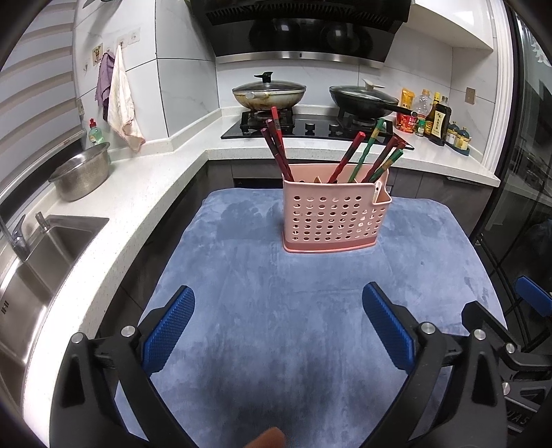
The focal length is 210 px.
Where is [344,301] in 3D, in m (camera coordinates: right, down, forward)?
(0.105, 0.121, 0.303)

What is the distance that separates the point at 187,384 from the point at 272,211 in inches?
15.10

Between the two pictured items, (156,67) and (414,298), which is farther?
(156,67)

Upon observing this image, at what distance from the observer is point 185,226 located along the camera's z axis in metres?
0.580

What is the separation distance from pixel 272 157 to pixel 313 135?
19.9cm

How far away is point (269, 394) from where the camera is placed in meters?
0.202

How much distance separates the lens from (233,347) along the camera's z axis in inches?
9.97

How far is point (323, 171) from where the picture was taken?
0.345 meters

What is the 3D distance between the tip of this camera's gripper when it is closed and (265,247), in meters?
0.266

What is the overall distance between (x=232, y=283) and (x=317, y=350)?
0.173 meters

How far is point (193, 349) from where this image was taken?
0.809 feet

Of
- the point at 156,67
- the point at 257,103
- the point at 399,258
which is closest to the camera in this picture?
the point at 399,258

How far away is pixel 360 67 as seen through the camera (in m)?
0.861

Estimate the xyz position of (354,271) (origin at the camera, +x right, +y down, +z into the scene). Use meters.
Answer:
(0.136, 0.083, 0.346)

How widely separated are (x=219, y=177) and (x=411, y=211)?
634mm

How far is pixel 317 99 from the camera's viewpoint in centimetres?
102.7

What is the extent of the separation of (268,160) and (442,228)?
0.565 m

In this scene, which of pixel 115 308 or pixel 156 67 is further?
pixel 156 67

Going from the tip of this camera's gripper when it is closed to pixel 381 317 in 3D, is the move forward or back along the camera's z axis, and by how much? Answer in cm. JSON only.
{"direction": "back", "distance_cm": 4.8}

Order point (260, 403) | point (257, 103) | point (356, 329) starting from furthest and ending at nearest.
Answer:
point (257, 103)
point (356, 329)
point (260, 403)

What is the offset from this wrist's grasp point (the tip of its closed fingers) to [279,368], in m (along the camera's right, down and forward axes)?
(0.004, 0.154, 0.100)

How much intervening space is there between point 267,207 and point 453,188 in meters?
0.802

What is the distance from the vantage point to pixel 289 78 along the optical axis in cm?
95.8

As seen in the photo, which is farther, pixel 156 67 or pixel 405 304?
pixel 156 67

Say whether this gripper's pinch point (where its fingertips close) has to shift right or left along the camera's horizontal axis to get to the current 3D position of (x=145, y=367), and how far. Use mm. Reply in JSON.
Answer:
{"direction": "left", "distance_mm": 46}

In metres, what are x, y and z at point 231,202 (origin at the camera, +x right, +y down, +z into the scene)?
(-0.110, -0.052, 0.508)

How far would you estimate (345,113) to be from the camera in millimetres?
965
